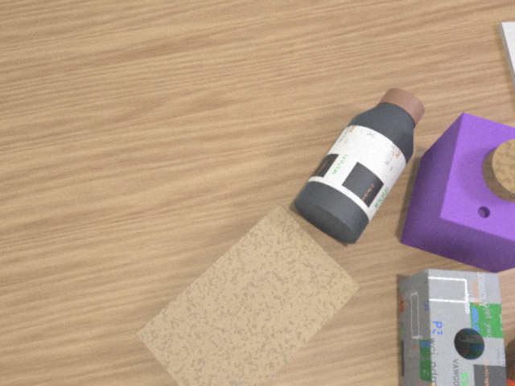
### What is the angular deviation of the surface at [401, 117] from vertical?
Around 60°.

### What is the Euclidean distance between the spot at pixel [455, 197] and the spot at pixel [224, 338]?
Around 15.7 centimeters.

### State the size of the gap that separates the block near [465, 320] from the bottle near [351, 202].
Around 3.9 centimeters.

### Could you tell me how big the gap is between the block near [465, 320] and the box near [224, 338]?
Around 3.0 centimeters.

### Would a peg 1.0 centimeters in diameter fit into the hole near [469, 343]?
Yep.

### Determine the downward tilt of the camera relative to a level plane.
Around 73°.

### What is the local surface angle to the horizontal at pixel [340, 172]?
Around 22°.

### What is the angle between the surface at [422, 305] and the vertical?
Around 0°.

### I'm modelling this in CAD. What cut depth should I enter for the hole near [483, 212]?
Around 0.6 centimeters.

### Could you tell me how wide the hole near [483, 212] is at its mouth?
Around 0.7 centimeters.

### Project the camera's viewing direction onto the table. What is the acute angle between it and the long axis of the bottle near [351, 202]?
Around 31°.

